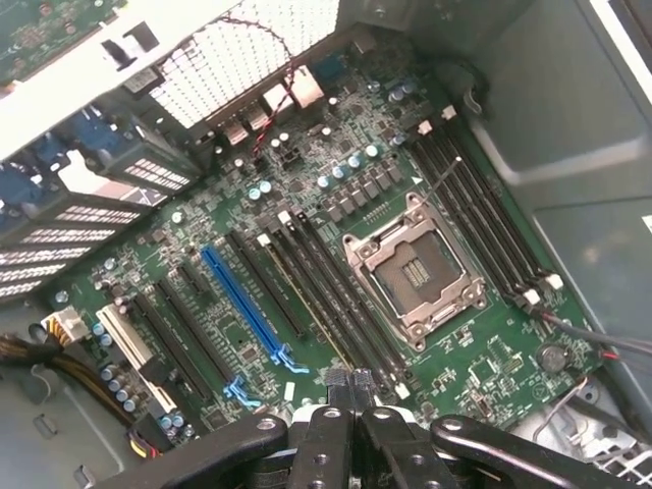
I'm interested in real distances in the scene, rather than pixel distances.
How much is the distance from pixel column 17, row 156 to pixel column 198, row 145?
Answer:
approx. 11.5 cm
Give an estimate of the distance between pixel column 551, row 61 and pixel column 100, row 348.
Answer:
approx. 33.7 cm
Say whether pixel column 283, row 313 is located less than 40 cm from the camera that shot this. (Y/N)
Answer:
Y
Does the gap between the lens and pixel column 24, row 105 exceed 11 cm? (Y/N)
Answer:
Y
